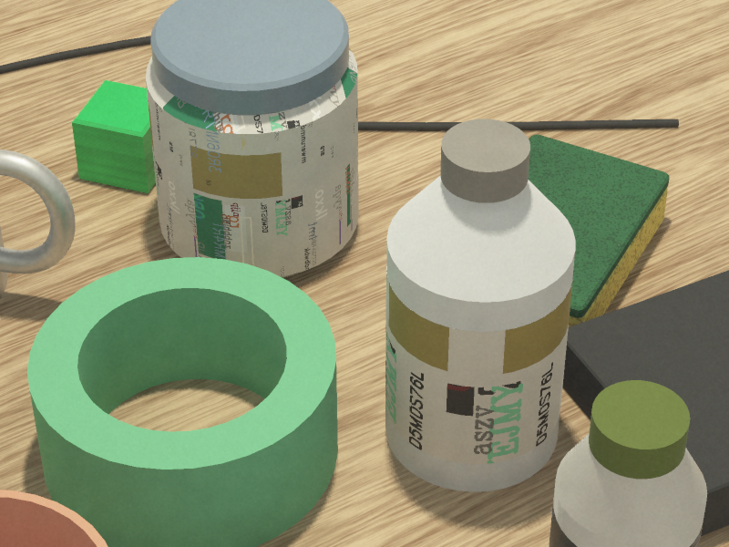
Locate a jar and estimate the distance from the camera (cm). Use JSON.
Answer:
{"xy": [254, 131], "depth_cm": 71.4}

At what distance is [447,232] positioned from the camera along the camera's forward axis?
621 millimetres

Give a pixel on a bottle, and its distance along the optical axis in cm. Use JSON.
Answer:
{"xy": [631, 475], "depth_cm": 55.9}

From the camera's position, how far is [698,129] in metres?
0.852

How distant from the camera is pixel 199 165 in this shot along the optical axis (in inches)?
28.76

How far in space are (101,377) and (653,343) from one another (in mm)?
212

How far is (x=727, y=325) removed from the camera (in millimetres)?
713

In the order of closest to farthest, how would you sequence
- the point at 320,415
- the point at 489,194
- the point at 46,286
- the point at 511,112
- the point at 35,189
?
the point at 489,194 < the point at 320,415 < the point at 35,189 < the point at 46,286 < the point at 511,112

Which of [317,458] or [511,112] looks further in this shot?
[511,112]

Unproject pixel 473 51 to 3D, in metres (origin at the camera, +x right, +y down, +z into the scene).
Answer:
(0.054, -0.109, 0.901)

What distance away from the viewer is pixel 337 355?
73.7 cm

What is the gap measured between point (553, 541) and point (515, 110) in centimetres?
31.5

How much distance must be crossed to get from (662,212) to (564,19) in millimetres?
167

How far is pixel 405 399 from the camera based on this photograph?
66.7 cm

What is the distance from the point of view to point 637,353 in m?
0.701

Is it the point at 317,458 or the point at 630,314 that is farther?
the point at 630,314

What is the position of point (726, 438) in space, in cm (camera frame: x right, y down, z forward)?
(13.2, 6.0, 66.7)

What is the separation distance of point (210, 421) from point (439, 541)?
0.106 metres

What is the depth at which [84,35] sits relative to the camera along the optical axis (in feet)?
2.996
